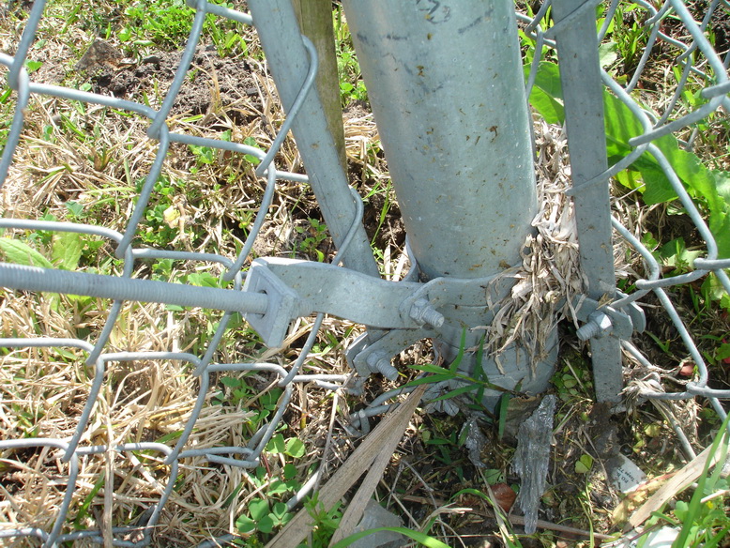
the metal bracket at (382, 351) z-depth - 46 centimeters.
the broad green leaf at (547, 93) z-depth - 52 centimeters.
the clear plastic debris at (534, 460) z-depth - 49 centimeters.
point (694, 415) z-depth - 51 centimeters.
point (136, 460) z-depth - 50 centimeters.
point (211, 466) z-depth - 51 centimeters.
depth to point (170, 217) - 59 centimeters.
Euclidean distance the broad green leaf at (547, 93) to the clear plastic debris at (534, 460) - 21 centimeters.
